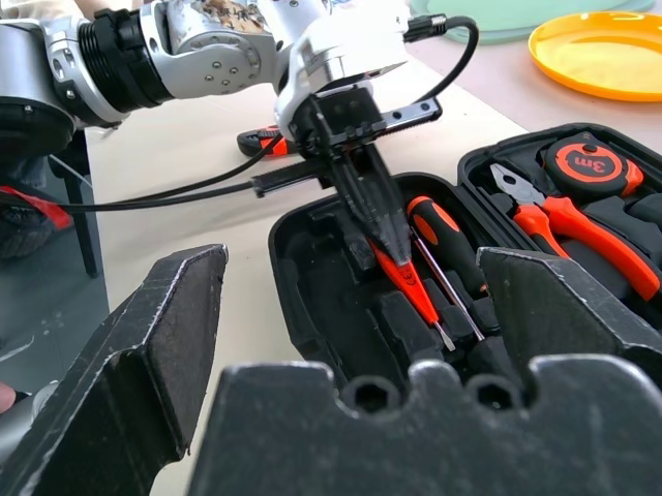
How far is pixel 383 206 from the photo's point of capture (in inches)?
9.31

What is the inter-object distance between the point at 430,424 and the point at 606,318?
36 mm

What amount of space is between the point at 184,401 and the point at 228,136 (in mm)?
382

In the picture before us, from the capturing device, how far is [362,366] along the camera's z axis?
0.233 metres

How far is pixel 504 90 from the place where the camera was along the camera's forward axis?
43.0cm

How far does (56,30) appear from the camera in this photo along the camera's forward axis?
24.0 centimetres

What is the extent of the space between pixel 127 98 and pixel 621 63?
477 mm

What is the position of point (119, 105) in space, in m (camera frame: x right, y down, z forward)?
(-0.134, -0.090, 0.263)

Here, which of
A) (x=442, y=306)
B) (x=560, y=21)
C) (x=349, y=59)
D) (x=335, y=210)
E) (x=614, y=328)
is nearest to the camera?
(x=614, y=328)

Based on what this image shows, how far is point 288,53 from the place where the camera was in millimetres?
249

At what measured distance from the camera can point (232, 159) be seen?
38.9 centimetres

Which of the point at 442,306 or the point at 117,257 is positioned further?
the point at 117,257

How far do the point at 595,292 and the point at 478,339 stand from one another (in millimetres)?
164

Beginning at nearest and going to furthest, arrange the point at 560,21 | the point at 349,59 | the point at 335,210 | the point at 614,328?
the point at 614,328
the point at 349,59
the point at 335,210
the point at 560,21

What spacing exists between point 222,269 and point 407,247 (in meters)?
0.158

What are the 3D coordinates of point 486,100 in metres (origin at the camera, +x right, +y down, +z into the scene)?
(0.164, -0.148, 0.421)

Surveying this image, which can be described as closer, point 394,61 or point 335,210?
point 394,61

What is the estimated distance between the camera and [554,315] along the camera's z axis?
7.2 centimetres

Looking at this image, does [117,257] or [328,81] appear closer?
[328,81]

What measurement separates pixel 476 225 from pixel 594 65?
30.3 cm

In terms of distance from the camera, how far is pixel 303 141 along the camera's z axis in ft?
0.782

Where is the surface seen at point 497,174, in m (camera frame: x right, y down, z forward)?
(0.126, -0.052, 0.303)

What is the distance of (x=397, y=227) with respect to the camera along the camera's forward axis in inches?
9.40
